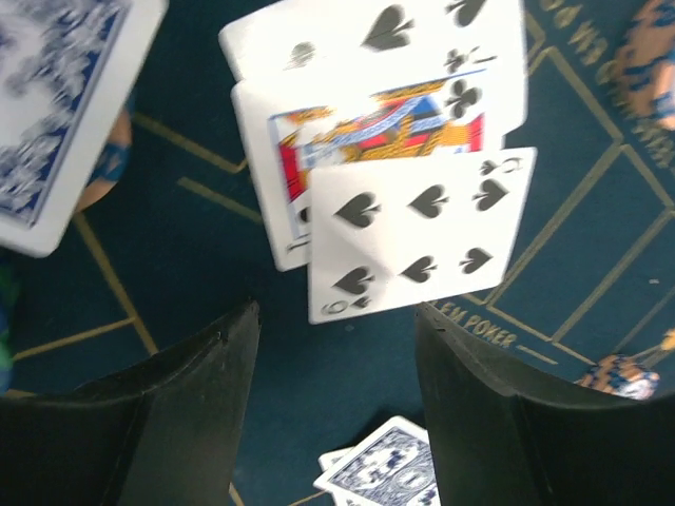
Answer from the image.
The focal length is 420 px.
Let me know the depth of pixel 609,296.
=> 221 millimeters.
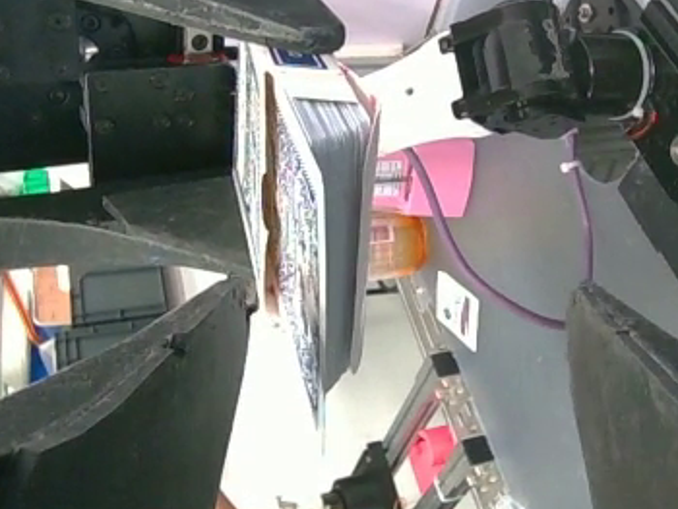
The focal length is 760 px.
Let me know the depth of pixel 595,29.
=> 570 millimeters.
